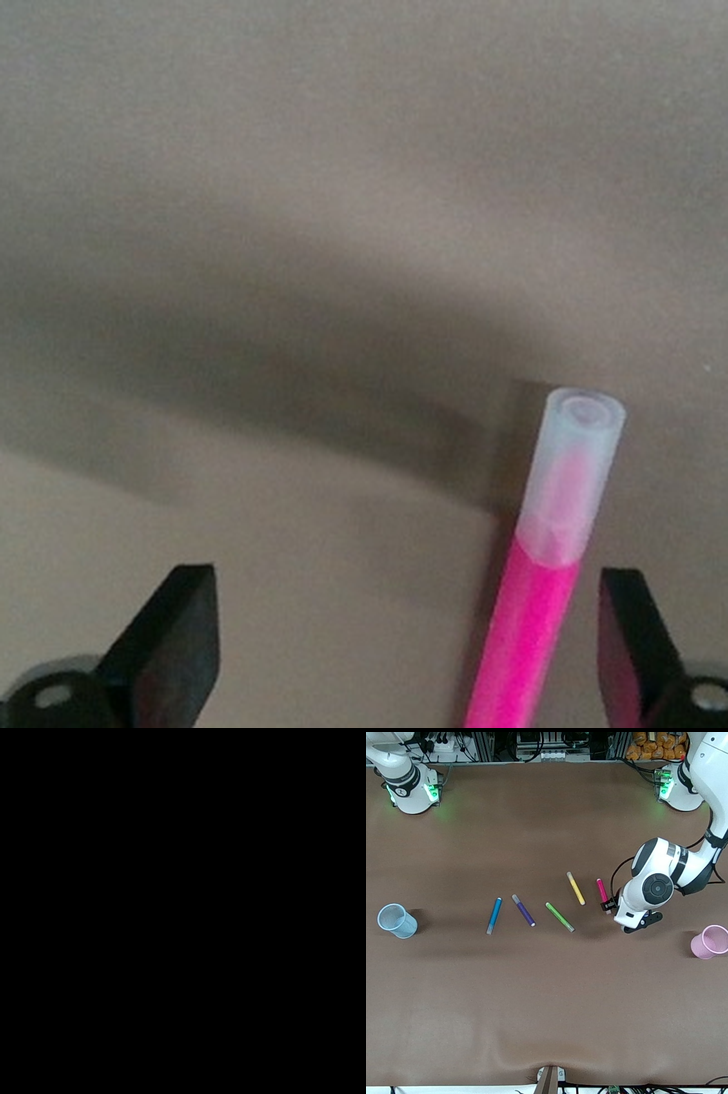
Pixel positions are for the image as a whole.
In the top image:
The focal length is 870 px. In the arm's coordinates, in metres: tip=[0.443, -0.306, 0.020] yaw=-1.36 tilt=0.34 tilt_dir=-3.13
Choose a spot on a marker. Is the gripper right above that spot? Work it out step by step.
Marker: pixel (519, 662)
Where the gripper would land: (421, 545)
Offset right in the picture ~ 0.021 m
Offset up in the picture ~ -0.024 m
Picture right, in the arm's axes = (cos(yaw), sin(yaw)) = (cos(-1.36), sin(-1.36)) = (0.209, -0.978)
Picture up, in the arm's axes = (-sin(yaw), cos(yaw)) = (0.978, 0.209)
Move = offset right * picture right + offset up * picture up = 0.021 * (0.209, -0.978) + (-0.024) * (0.978, 0.209) = (-0.019, -0.026) m
New position = tip + move = (0.443, -0.306) + (-0.019, -0.026) = (0.424, -0.332) m
Length of the move = sqrt((-0.019)**2 + (-0.026)**2) = 0.032 m
Lined up (within 0.02 m)? 0.032 >= 0.02, so no
